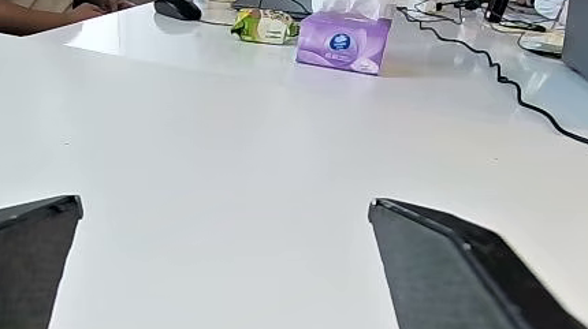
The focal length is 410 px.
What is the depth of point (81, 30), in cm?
66.7
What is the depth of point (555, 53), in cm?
76.3
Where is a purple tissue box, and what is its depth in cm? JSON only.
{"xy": [339, 41], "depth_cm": 56.7}
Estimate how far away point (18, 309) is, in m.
0.073
